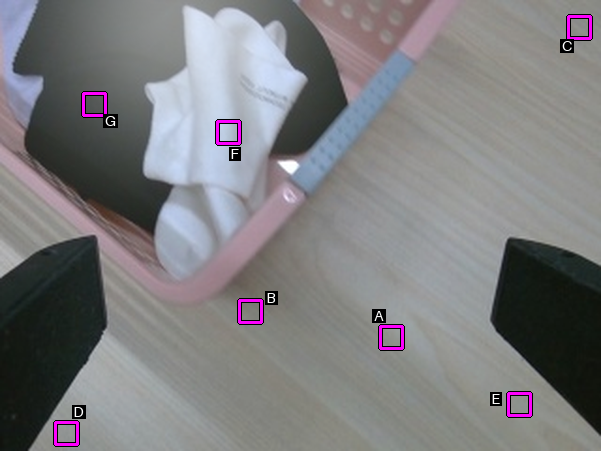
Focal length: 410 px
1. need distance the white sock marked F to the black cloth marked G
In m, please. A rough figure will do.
0.08
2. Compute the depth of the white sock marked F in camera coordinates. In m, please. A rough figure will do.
0.21
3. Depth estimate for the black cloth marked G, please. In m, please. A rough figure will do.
0.21
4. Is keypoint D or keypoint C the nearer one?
keypoint D
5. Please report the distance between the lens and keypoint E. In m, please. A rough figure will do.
0.23
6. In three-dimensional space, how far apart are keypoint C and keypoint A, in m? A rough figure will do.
0.26
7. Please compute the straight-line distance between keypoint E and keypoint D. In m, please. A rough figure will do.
0.24
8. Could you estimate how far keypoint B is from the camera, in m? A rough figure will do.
0.23
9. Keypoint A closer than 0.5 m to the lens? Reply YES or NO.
YES
